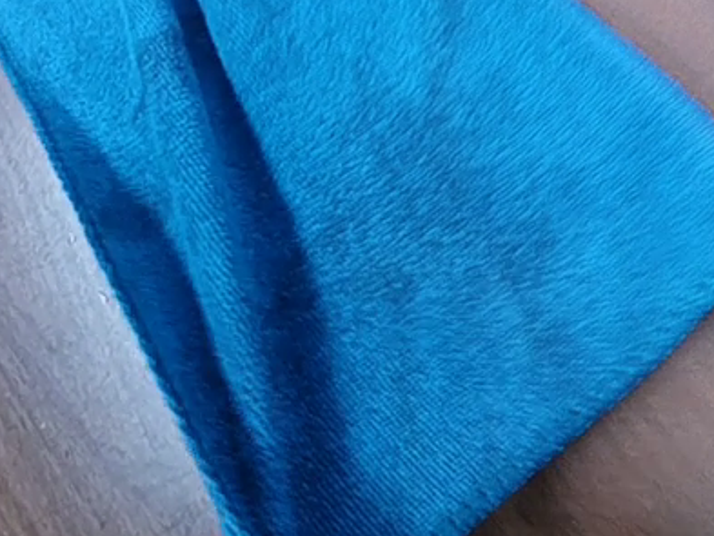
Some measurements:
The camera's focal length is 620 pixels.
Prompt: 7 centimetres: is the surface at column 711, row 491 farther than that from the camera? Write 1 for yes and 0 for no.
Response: 1

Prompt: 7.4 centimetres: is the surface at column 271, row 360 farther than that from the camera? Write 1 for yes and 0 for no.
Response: 1

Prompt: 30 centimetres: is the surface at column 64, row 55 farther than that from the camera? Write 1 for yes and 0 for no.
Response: 0

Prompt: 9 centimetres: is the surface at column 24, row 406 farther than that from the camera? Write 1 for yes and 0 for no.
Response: 1

